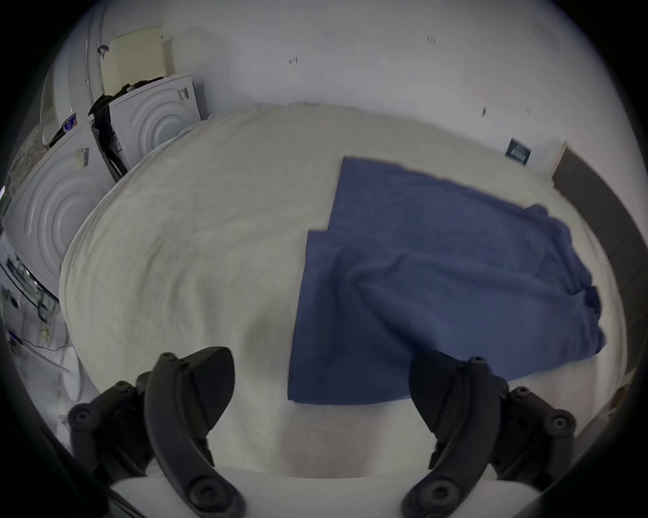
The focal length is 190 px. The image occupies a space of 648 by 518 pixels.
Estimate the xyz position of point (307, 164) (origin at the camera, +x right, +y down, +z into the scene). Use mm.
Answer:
(-28, -165, 304)

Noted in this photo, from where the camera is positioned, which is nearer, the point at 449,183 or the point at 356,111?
the point at 449,183

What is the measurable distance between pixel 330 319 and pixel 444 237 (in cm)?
17.4

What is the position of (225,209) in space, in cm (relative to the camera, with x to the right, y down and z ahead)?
(-13.7, -7.0, 23.7)

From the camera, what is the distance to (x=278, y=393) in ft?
0.388

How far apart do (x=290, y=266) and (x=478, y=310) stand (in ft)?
0.660

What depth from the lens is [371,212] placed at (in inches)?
9.03

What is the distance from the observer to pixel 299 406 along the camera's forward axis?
0.113 metres

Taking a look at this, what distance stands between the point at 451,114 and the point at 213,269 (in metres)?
1.141

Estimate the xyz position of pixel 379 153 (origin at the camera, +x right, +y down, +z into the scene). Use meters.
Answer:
(0.112, -0.214, 0.340)

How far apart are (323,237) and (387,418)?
180mm

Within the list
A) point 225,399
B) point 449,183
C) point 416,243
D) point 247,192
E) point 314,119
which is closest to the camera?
point 225,399

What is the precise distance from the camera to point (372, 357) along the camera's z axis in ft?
0.441

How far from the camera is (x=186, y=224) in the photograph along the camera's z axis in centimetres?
22.2

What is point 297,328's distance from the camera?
149 mm

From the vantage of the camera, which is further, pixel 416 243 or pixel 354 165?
pixel 354 165

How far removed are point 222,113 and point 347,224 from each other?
1028 millimetres

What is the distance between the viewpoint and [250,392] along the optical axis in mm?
117

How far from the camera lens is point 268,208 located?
0.236m

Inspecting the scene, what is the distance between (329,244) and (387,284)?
7.1 centimetres

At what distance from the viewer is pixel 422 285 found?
0.172 metres

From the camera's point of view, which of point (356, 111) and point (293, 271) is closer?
point (293, 271)

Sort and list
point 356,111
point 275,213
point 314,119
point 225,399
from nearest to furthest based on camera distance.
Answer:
1. point 225,399
2. point 275,213
3. point 314,119
4. point 356,111
